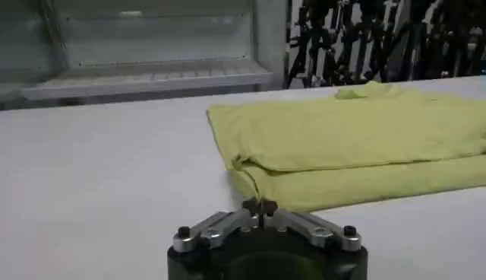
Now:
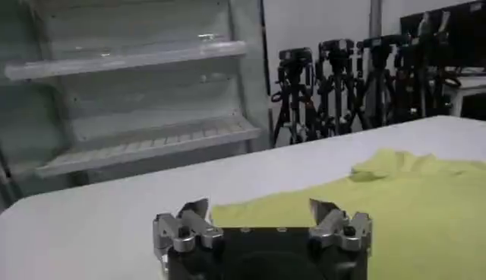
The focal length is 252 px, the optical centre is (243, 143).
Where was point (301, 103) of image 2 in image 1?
[321, 50]
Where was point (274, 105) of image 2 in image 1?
[291, 49]
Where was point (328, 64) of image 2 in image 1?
[358, 8]
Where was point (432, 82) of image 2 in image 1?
[472, 45]
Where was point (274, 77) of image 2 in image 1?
[295, 19]
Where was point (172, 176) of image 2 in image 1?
[170, 106]
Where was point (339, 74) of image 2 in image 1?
[369, 22]
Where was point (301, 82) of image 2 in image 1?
[325, 26]
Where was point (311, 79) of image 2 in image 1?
[338, 23]
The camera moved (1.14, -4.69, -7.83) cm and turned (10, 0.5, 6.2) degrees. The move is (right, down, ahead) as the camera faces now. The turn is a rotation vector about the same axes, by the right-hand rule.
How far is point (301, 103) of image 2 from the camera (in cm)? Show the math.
In image 1: (321, 50)
Lens distortion: small
Corrected for the turn = (321, 50) rotated by (-10, -0.5, -6.2) degrees = (307, 90)
Shift in y = 90 - 103 = -13 px
Pixels from centre = 90 - 143 = -53 px
Depth = (focal length * move down - pixels from centre * move ahead) / shift = (252 * (-4.69) - (-53) * (-7.83)) / (-13) = (-1181.88 - 414.99) / (-13) = -1596.87 / (-13) = 122.8 cm
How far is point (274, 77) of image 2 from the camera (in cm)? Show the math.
In image 1: (295, 19)
Lens distortion: small
Corrected for the turn = (295, 19) rotated by (-10, -0.5, -6.2) degrees = (279, 66)
Shift in y = 66 - 77 = -11 px
Pixels from centre = 66 - 143 = -77 px
Depth = (focal length * move down - pixels from centre * move ahead) / shift = (252 * (-4.69) - (-77) * (-7.83)) / (-11) = (-1181.88 - 602.91) / (-11) = -1784.79 / (-11) = 162.3 cm
